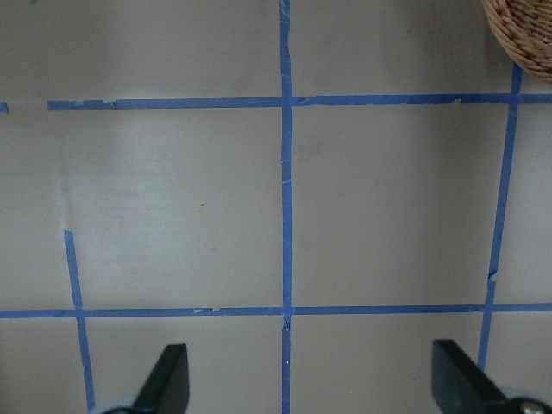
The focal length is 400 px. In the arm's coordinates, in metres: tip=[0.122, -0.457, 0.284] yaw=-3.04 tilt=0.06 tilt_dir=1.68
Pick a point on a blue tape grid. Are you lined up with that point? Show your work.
Blue tape grid: pixel (285, 207)
Where the gripper would land: (289, 214)
Offset right in the picture ≈ -0.003 m
Offset up in the picture ≈ 0.008 m
Picture right, in the arm's axes = (cos(yaw), sin(yaw)) = (cos(-3.04), sin(-3.04)) = (-0.995, -0.101)
Picture up, in the arm's axes = (-sin(yaw), cos(yaw)) = (0.101, -0.995)
Move = offset right × picture right + offset up × picture up = -0.003 × (-0.995, -0.101) + 0.008 × (0.101, -0.995) = (0.004, -0.008) m
New position = tip + move = (0.122, -0.457) + (0.004, -0.008) = (0.126, -0.465) m
Length of the move = √(0.004² + (-0.008)²) = 0.009 m
Lined up (within 0.02 m)? 0.009 < 0.02, so yes
